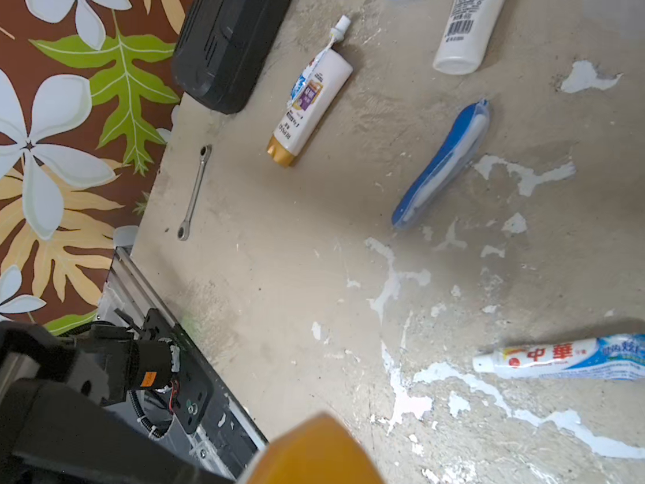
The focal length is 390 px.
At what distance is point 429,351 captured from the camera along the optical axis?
12.59 inches

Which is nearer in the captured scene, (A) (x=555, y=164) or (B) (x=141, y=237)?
(A) (x=555, y=164)

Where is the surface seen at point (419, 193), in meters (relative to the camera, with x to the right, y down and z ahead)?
(0.076, -0.036, 0.336)

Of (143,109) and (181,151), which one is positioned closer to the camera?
(181,151)

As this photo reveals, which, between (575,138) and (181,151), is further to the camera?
(181,151)

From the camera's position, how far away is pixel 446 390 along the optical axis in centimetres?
30.7

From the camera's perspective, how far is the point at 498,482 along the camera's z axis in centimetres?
27.5

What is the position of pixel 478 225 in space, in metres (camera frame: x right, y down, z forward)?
(0.115, -0.011, 0.316)

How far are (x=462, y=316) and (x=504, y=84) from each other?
0.551 feet

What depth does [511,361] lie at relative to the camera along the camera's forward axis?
0.881 ft

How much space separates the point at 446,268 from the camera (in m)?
0.325

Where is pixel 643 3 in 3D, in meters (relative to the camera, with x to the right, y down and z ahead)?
(0.197, -0.137, 0.283)

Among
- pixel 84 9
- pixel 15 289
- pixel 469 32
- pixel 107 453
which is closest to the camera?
pixel 107 453

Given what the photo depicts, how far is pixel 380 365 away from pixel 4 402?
0.286 meters

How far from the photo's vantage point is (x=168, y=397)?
507mm

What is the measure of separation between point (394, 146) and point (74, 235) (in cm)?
59.2

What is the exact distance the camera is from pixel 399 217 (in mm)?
342

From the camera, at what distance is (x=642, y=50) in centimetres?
27.9

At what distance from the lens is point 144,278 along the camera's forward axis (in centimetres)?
63.7

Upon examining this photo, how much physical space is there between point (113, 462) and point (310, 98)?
37.8cm

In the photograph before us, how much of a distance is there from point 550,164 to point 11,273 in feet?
2.484

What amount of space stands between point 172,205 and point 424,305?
44.8 centimetres

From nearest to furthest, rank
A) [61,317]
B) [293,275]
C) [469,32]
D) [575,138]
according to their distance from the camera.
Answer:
[575,138] < [469,32] < [293,275] < [61,317]
